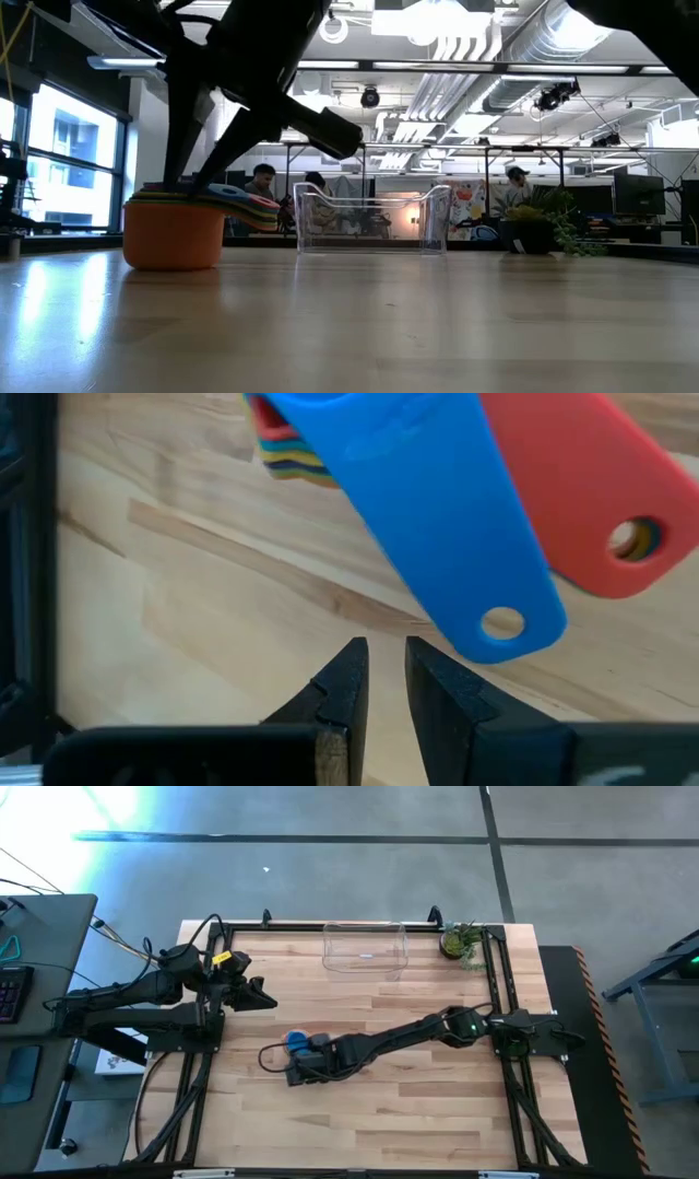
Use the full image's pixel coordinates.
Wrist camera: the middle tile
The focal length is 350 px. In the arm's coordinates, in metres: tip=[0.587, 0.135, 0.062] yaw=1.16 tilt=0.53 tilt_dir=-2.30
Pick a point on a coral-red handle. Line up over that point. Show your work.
Coral-red handle: at (591, 491)
Spot straight below the gripper: (442, 609)
Offset right in the picture ~ 0.047 m
Offset up in the picture ~ 0.045 m
Picture right, in the arm's axes = (cos(yaw), sin(yaw)) = (cos(1.16), sin(1.16)) = (0.399, 0.917)
Picture up, in the arm's axes = (-sin(yaw), cos(yaw)) = (-0.917, 0.399)
Move = offset right * picture right + offset up * picture up = 0.047 * (0.399, 0.917) + 0.045 * (-0.917, 0.399) = (-0.023, 0.061) m
Target = tip + move = (0.587, 0.135) + (-0.023, 0.061) = (0.564, 0.196) m
Length of the move = sqrt((-0.023)**2 + 0.061**2) = 0.065 m
Lined up before the move (within 0.02 m)? 0.065 >= 0.02, so no
